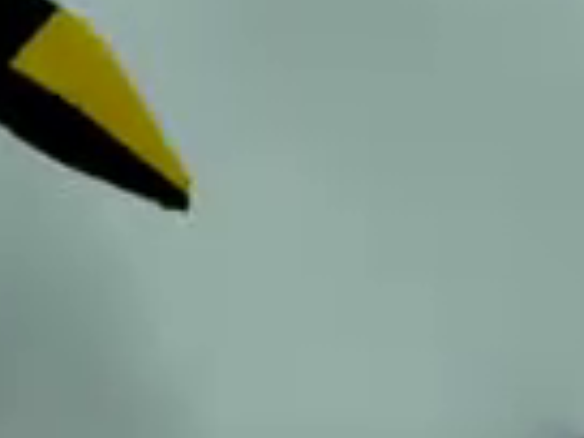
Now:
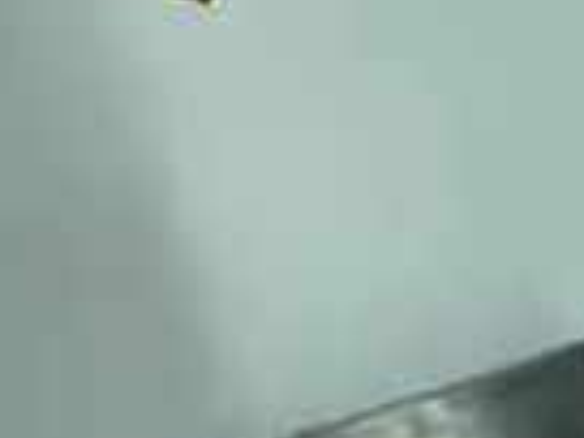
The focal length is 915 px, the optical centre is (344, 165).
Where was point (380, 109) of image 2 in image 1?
[416, 313]
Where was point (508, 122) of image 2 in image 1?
[512, 304]
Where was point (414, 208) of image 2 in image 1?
[453, 379]
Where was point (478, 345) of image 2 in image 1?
out of view
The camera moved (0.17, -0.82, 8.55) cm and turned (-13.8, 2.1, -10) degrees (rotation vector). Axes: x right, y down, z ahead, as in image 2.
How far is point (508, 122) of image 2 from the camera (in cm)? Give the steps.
Match in image 1: (512, 304)
Lens distortion: small
With the camera's turn undone = (512, 304) rotated by (13.8, -2.1, 10) degrees = (469, 107)
Disparity in x = 469 - 508 = -39 px
Pixels from centre = 469 - 344 = 125 px
Depth = (focal length * move right - pixels from centre * move ahead) / disparity = (915 * 0.17 - 125 * 8.55) / (-39) = (155.55 - 1068.75) / (-39) = -913.2 / (-39) = 23.4 cm
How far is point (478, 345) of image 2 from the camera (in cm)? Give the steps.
Match in image 1: out of view, so can't triangulate
Estimated depth: about 21.2 cm
